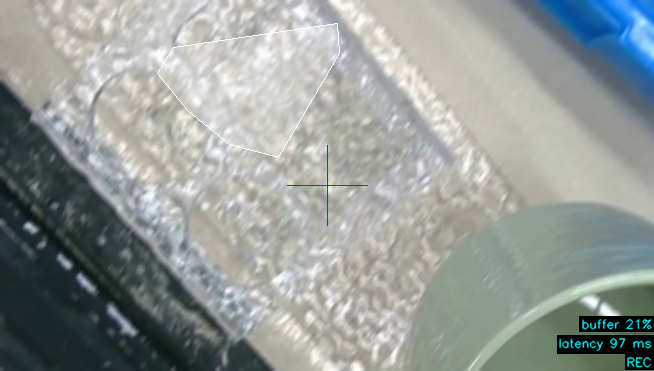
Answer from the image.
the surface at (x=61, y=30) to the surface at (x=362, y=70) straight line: 0.132 meters
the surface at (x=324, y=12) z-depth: 0.297 meters
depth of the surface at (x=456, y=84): 0.291 meters
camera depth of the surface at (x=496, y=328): 0.114 meters
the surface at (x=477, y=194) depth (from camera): 0.292 meters
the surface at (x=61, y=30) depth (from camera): 0.312 meters
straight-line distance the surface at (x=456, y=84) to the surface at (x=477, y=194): 0.050 meters
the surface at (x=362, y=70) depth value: 0.296 meters
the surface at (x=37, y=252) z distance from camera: 0.317 meters
